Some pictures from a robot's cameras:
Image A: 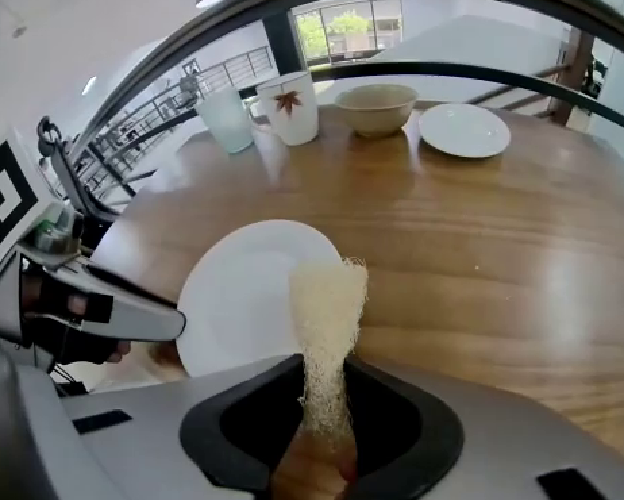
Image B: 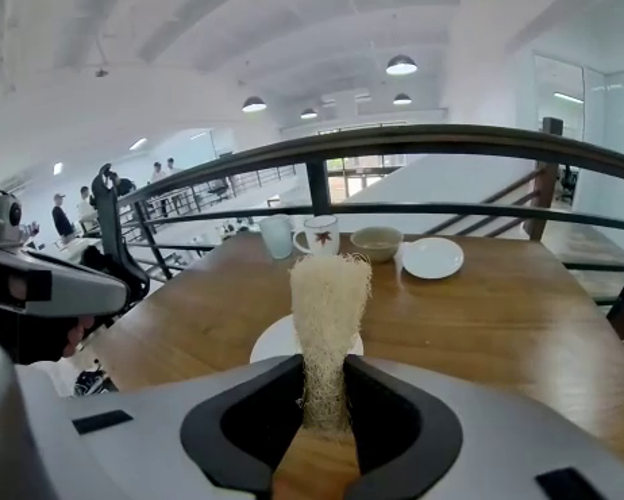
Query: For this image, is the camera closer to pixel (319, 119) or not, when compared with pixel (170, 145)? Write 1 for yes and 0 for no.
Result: 0
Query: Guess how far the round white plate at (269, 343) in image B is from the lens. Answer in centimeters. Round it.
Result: 28 centimetres
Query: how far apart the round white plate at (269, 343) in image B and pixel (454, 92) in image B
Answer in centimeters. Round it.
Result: 483 centimetres
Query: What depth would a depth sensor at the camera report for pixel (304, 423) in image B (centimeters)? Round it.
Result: 9 centimetres
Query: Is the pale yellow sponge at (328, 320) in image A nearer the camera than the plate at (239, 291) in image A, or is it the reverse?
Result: the pale yellow sponge
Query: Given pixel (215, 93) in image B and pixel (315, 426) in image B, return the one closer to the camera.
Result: pixel (315, 426) in image B
